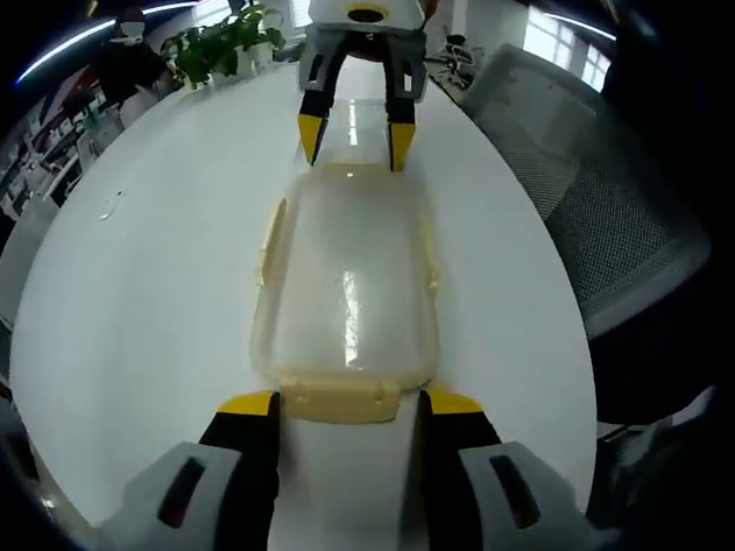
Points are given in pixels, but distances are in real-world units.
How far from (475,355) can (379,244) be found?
0.102 m

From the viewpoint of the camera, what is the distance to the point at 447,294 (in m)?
0.158

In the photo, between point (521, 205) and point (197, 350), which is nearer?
point (197, 350)

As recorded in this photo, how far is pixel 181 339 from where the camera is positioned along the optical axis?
13.5 centimetres

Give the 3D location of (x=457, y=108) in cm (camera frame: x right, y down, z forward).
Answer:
(15.9, -29.1, 33.8)

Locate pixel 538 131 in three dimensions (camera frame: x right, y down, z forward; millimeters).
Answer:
(247, -207, 243)

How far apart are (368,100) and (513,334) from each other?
39.2cm

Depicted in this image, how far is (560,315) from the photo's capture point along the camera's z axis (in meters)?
0.149

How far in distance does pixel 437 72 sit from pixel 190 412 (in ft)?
14.663

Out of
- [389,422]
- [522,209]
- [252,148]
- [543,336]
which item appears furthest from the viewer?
[252,148]

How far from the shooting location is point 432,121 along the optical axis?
0.967 feet

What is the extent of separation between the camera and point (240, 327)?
0.143 metres

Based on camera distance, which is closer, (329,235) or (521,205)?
(329,235)

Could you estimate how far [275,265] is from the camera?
0.547 ft

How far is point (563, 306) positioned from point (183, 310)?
0.299m

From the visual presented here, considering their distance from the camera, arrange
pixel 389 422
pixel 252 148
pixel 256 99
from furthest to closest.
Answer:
pixel 256 99
pixel 252 148
pixel 389 422

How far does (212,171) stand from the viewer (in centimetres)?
23.4

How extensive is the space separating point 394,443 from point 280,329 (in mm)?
96

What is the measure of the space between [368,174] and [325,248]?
9.4 centimetres

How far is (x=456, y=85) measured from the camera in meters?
2.826

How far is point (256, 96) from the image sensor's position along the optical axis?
1.262 feet

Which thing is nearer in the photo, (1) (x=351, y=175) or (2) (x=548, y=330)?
(2) (x=548, y=330)

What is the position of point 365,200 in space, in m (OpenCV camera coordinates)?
(-0.002, -0.063, 0.201)
